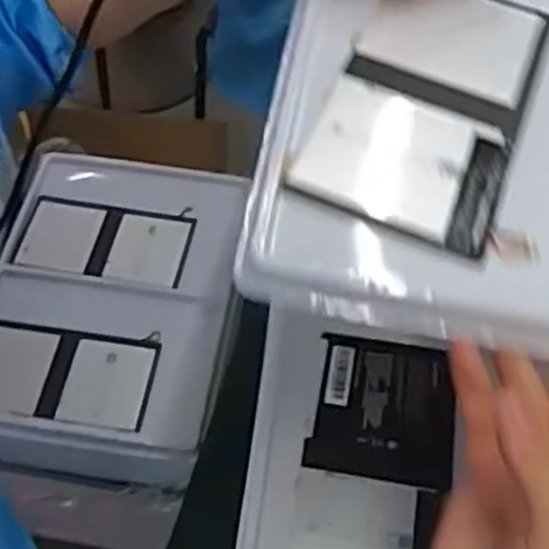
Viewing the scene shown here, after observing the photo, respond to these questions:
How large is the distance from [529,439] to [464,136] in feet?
0.52

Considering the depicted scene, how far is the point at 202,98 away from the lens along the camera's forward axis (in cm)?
130.6

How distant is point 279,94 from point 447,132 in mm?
82

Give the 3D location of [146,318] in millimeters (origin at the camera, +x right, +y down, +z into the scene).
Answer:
(-122, 42, 785)

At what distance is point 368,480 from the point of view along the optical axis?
508 mm

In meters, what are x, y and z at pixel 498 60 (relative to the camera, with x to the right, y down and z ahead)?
(0.114, -0.109, 0.417)

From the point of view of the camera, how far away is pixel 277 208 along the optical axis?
0.35 metres

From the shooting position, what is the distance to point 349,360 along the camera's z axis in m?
0.55

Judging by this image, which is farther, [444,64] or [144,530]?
[144,530]

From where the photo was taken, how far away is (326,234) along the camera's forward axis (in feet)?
1.14

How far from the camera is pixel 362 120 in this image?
0.39 m

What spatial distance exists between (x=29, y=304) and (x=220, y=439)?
319 millimetres

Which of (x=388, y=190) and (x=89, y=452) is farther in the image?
(x=89, y=452)

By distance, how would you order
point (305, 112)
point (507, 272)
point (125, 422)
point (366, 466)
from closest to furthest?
point (507, 272), point (305, 112), point (366, 466), point (125, 422)

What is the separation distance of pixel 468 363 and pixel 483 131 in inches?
4.71

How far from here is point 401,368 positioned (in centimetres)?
54.7

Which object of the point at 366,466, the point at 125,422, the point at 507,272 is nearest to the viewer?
the point at 507,272

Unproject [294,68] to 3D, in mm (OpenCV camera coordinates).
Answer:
(10, -101, 400)

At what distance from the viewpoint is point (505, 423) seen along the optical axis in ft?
0.96

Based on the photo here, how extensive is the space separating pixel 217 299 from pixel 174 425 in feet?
0.44

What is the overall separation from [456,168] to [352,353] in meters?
0.21

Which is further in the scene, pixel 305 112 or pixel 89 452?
pixel 89 452

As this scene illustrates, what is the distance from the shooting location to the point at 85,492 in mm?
802
